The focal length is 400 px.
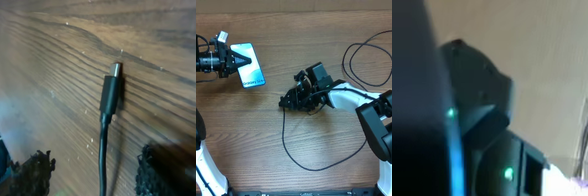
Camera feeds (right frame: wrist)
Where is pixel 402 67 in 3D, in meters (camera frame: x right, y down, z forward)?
(-0.011, -0.004, 0.052)

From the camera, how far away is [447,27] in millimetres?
1065

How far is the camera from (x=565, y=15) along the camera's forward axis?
104.4 centimetres

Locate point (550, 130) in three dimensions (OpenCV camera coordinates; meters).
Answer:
(0.144, 0.081, 1.139)

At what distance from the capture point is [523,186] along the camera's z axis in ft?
1.179

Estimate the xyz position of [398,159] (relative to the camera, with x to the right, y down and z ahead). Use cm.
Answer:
(-1.0, 0.7, 4.6)

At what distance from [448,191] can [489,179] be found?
0.966ft

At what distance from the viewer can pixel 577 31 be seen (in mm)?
1056

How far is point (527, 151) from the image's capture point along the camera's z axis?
1.265ft

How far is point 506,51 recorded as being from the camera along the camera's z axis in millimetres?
1077

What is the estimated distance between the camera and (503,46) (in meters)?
1.073

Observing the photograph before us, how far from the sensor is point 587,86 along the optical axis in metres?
1.098

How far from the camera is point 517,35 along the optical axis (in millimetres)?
1063
